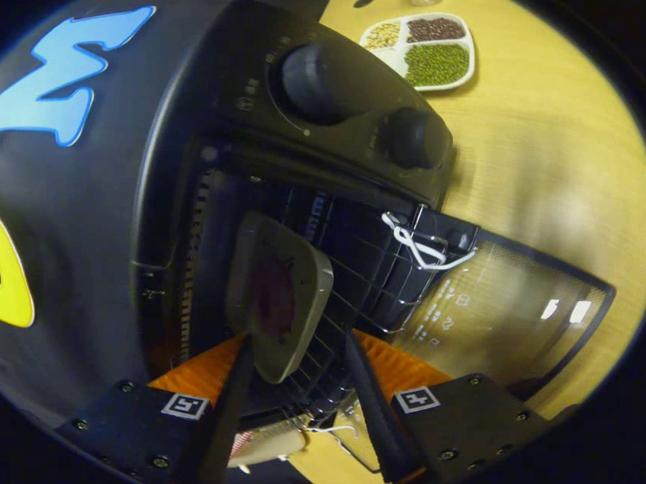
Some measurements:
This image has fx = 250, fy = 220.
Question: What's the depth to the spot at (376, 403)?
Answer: 0.073 m

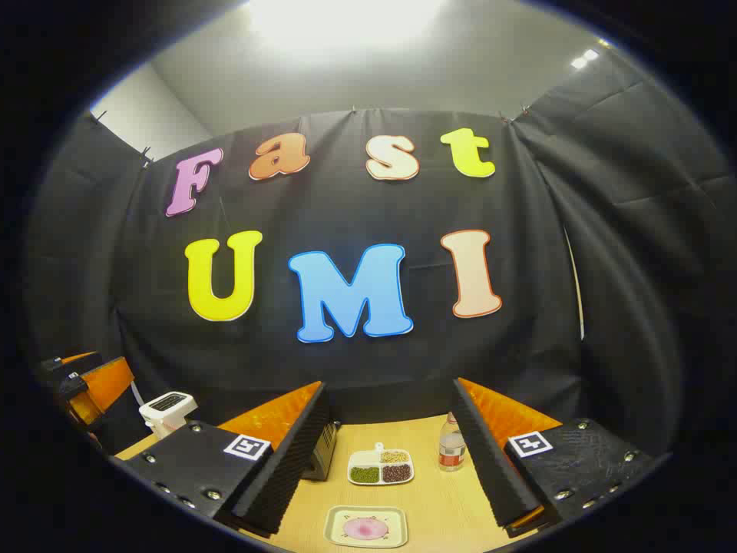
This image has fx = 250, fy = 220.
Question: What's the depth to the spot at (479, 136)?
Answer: 0.738 m

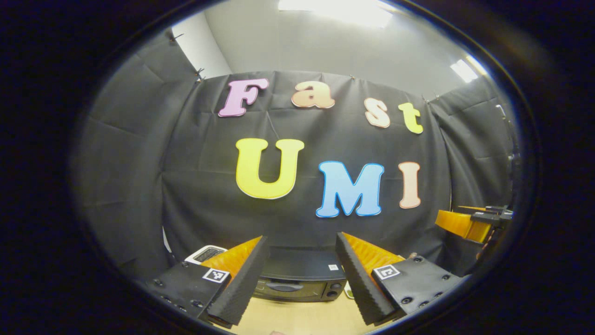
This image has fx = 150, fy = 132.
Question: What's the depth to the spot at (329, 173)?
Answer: 0.716 m

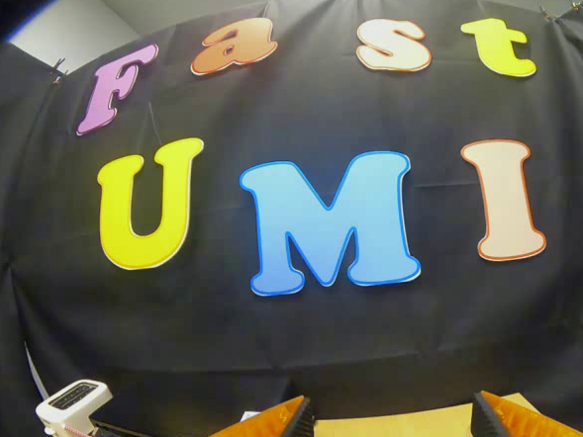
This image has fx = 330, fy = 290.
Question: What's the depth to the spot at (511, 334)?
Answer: 0.497 m

